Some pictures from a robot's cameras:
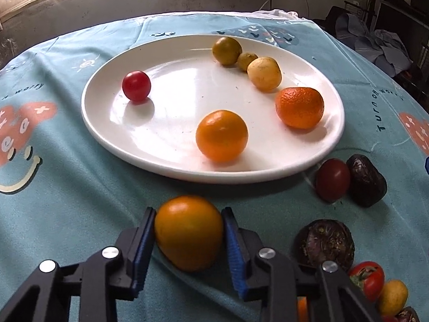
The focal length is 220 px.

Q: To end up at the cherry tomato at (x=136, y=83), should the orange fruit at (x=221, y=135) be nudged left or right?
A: Left.
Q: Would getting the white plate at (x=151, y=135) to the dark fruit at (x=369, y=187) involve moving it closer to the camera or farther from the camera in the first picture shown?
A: Closer.
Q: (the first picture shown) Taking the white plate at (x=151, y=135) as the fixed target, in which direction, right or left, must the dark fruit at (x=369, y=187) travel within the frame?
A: Left.
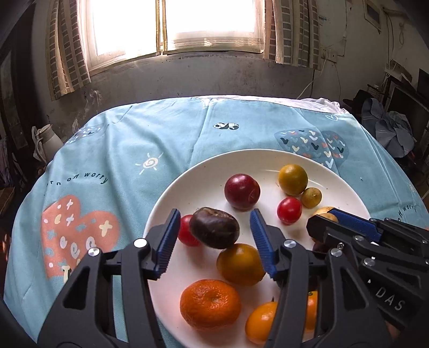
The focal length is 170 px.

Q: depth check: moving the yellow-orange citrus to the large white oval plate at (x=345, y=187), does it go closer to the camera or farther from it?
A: Farther.
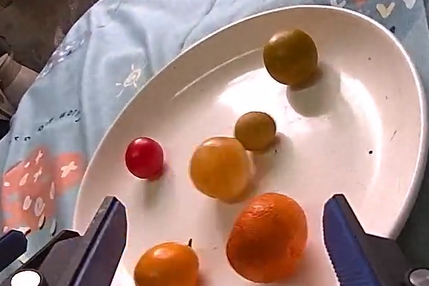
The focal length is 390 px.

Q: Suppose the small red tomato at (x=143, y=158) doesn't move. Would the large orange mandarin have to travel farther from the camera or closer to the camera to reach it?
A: Farther.
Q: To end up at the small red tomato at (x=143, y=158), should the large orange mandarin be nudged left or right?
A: Left.
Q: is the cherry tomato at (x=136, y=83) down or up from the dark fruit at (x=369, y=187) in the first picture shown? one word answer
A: Up.
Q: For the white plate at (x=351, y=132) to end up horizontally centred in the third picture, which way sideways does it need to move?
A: Left.
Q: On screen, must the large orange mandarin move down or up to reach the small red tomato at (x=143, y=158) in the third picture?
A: Up.
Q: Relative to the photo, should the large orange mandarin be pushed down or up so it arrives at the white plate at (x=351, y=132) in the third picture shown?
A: Up.
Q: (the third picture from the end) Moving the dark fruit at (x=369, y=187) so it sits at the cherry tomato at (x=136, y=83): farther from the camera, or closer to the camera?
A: Farther.
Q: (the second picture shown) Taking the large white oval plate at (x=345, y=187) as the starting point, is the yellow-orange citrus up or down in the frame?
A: Down.
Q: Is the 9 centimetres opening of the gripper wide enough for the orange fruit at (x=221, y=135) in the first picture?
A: Yes.
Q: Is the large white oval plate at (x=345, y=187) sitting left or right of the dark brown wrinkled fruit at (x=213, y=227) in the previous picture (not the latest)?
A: Right.
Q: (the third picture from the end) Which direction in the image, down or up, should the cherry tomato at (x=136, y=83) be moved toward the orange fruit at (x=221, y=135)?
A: Down.
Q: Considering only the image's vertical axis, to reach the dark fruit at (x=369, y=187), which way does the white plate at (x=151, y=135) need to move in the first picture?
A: Down.
